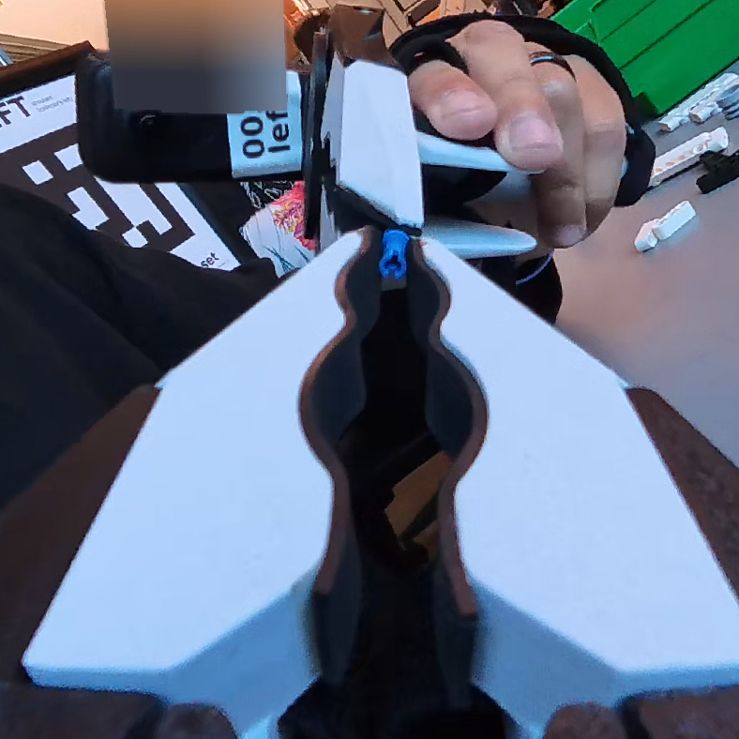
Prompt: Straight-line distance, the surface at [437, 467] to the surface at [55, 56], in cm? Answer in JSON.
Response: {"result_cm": 55.9}

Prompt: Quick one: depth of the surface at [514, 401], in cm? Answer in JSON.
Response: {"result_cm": 9.3}

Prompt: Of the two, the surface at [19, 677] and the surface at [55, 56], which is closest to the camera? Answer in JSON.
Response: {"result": "surface at [19, 677]"}

